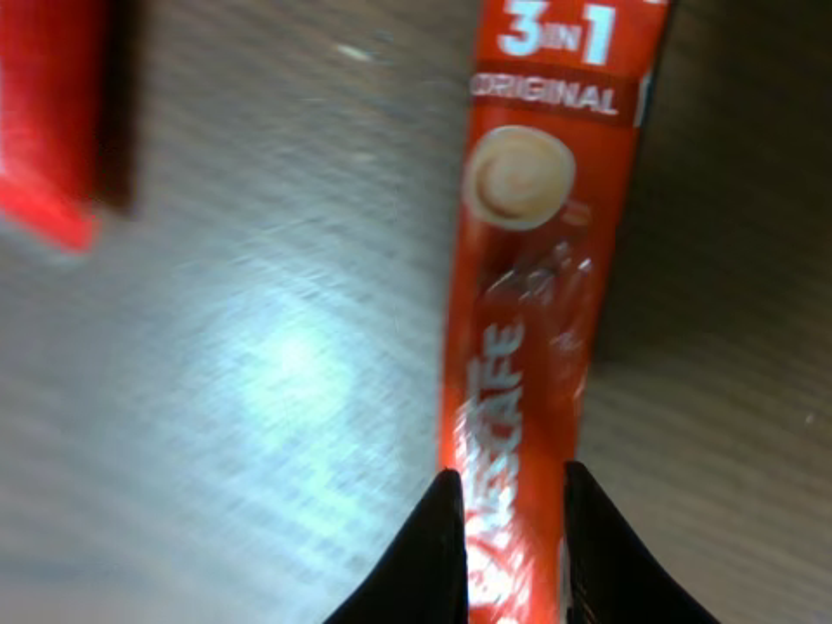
the packet at (560, 84) ahead of fingertips along the gripper's axis = 24 millimeters.
sideways offset of the packet at (560, 84) from fingertips = 10 millimeters to the right.
wrist image vertical delta from the tool axis to the packet at (560, 84) = 67 millimeters up.
